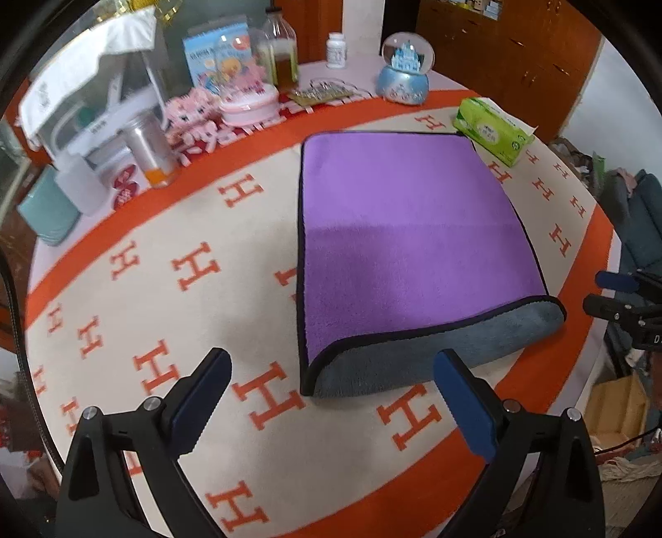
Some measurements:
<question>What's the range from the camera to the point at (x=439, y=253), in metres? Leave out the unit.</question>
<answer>0.243</answer>
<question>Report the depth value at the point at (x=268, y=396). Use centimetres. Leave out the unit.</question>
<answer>18.9</answer>
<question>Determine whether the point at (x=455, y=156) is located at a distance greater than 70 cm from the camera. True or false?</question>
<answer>False.</answer>
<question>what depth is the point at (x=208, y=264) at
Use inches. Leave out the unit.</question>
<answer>9.4</answer>
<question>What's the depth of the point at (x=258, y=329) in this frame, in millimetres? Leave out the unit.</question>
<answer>213</answer>
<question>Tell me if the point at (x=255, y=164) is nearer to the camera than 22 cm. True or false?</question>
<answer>False.</answer>
